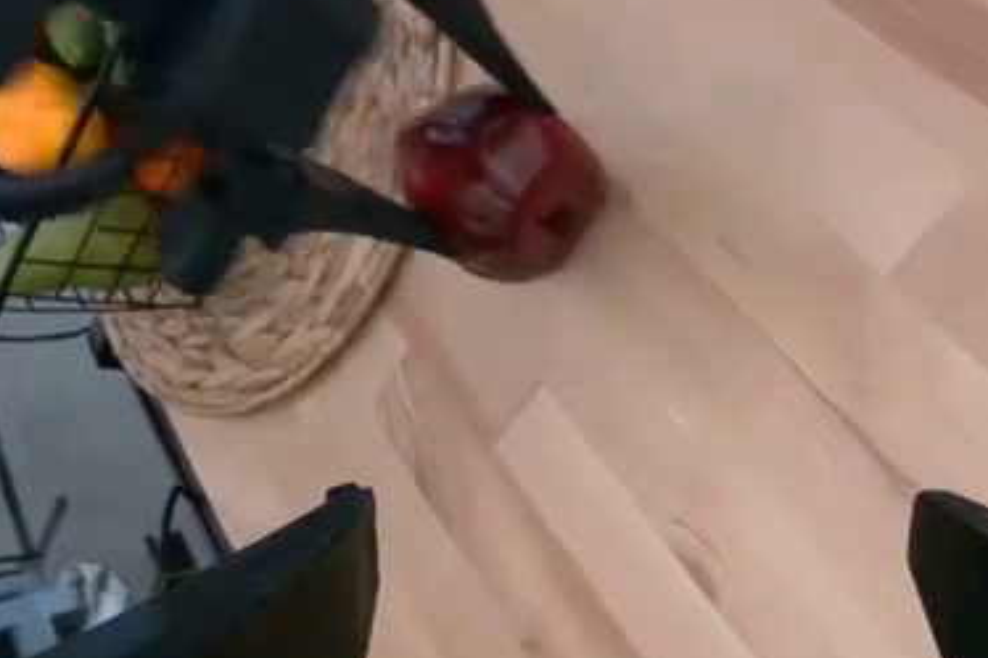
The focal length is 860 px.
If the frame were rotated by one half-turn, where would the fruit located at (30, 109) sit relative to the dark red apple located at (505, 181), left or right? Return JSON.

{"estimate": "right"}

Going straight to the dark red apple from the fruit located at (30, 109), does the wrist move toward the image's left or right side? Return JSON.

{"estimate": "right"}

